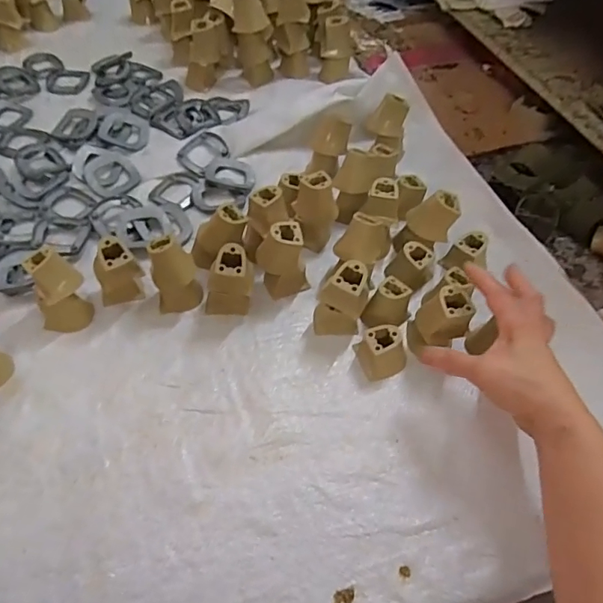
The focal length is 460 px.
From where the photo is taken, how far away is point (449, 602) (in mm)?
323

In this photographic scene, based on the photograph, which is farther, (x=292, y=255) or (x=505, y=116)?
(x=505, y=116)

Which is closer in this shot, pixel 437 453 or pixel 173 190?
pixel 437 453

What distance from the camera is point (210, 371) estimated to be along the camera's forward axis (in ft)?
1.423

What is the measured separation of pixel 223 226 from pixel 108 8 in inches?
26.37

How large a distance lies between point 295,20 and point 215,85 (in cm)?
14.1

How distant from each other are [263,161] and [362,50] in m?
0.319

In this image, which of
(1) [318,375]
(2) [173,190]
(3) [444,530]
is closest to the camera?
(3) [444,530]

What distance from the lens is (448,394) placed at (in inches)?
17.17

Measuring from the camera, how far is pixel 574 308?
0.499 metres

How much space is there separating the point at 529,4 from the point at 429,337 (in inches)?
24.66

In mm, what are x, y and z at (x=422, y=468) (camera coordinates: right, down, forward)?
(101, 144, 385)

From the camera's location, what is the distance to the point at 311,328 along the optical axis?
476 mm

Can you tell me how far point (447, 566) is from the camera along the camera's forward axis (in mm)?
337

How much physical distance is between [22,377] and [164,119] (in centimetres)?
41.7

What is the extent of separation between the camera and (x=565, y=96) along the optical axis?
0.665 metres

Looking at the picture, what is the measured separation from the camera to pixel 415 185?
1.906 feet

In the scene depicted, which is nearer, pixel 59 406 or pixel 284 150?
pixel 59 406

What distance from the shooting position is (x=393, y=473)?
1.256 feet

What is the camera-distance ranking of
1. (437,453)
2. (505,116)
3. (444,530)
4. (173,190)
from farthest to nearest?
1. (505,116)
2. (173,190)
3. (437,453)
4. (444,530)

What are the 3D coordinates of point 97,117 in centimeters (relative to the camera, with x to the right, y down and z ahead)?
(-28.4, -24.6, 66.4)

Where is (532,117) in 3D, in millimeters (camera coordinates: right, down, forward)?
(307, -238, 706)

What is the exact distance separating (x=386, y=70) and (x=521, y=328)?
439 mm
